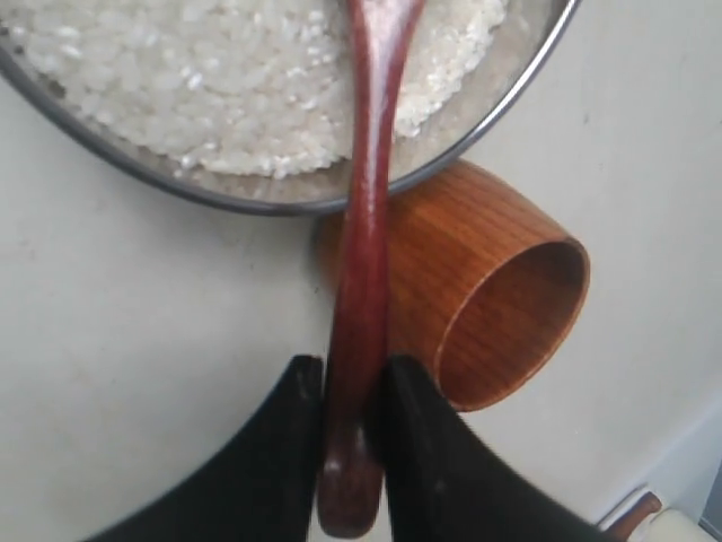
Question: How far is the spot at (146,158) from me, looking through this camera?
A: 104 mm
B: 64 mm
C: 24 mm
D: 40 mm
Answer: A

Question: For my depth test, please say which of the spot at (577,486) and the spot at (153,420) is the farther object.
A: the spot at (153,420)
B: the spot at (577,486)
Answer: B

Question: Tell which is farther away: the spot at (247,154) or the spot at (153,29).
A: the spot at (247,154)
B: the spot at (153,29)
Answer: A

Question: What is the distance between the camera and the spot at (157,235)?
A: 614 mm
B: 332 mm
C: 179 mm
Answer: C

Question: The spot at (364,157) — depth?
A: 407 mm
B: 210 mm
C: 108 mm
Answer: C

